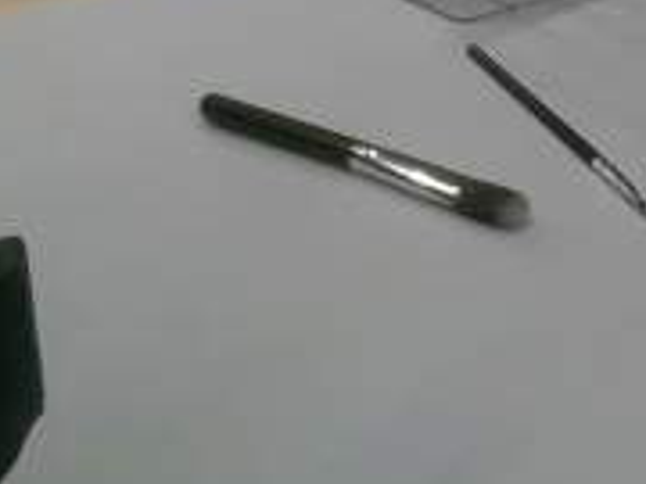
Question: Give me the direct distance from the surface at x=331, y=338 to the surface at x=192, y=302.
[A] 2.6 cm [B] 4.6 cm
Answer: B

Question: Tell me the distance from the camera to the surface at x=69, y=152.
[A] 235.9 cm [B] 120.2 cm [C] 31.2 cm [D] 61.2 cm
Answer: C

Question: How much depth separates the surface at x=579, y=317 from the surface at x=371, y=5?
[A] 93.3 cm [B] 42.7 cm [C] 19.5 cm [D] 8.9 cm
Answer: C

Question: camera to the surface at x=525, y=328 distance pls
[A] 12.6 cm [B] 47.7 cm [C] 6.5 cm [D] 24.5 cm
Answer: D

Question: How far back from the lens is the surface at x=192, y=302?
[A] 13.5 cm [B] 7.4 cm [C] 4.0 cm [D] 24.8 cm
Answer: D

Question: Where along the depth axis is the surface at x=331, y=338, counting from the camera?
[A] 45.2 cm [B] 23.8 cm
Answer: B

Question: What distance is the surface at x=443, y=274 from the camera at?
[A] 38.9 cm [B] 26.3 cm
Answer: B

